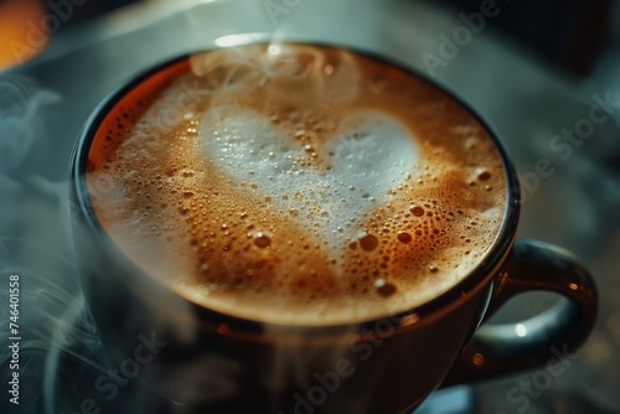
Depth reading at the cup handle at (535,329), in inches? Answer in a sentence.
The camera's distance to the cup handle at (535,329) comes out to 9 inches.
Say whether the surface at (13,259) is located less than 5.9 inches from the camera that shot this.
no
Of the two, the surface at (588,294) and the surface at (614,243), which one is farther back? Answer in a sentence.
Of the surface at (588,294) and the surface at (614,243), the one sitting further away is the surface at (614,243).
Distance of the surface at (44,308) from the lens, in inches? Answer in a sentence.
Along the camera's viewing axis, the surface at (44,308) is 10 inches out.
How long would a straight line from the cup handle at (535,329) to the surface at (614,243) be, in inches? Answer in a sentence.
The actual distance between the cup handle at (535,329) and the surface at (614,243) is close to 3 inches.
How much distance lies between the surface at (13,259) and the surface at (588,294), point to point, in inches? Answer in a sentence.
The Euclidean distance from the surface at (13,259) to the surface at (588,294) measures 5 inches.
